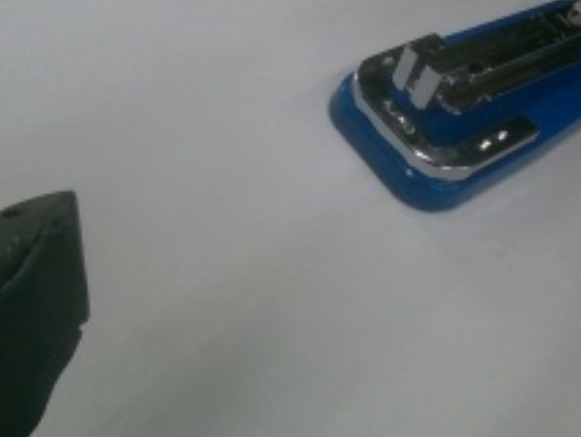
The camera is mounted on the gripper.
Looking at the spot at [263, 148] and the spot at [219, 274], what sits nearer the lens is the spot at [219, 274].
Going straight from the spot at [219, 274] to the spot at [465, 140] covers 8.8 cm.
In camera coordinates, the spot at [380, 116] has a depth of 18.8 cm.
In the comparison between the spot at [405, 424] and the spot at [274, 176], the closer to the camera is the spot at [405, 424].
